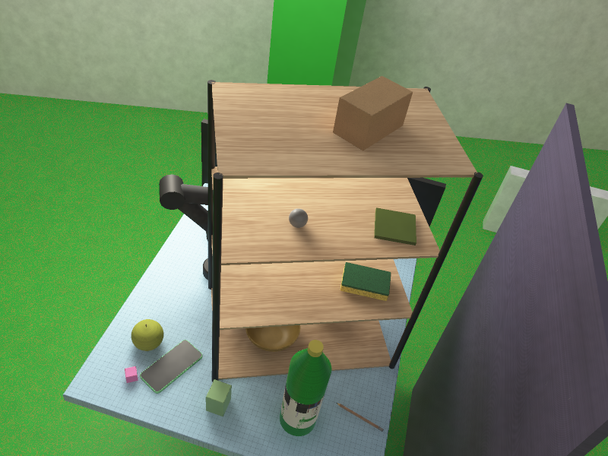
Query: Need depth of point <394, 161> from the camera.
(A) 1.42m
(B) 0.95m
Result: B
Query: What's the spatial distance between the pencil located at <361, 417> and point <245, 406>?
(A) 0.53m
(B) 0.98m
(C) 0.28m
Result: C
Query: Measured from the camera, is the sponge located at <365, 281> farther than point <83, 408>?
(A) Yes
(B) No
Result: B
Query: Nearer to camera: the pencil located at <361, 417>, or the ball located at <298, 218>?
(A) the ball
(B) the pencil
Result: A
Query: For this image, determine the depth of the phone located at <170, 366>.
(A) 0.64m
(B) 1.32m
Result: B
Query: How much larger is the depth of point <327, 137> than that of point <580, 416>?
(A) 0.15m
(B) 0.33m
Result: A
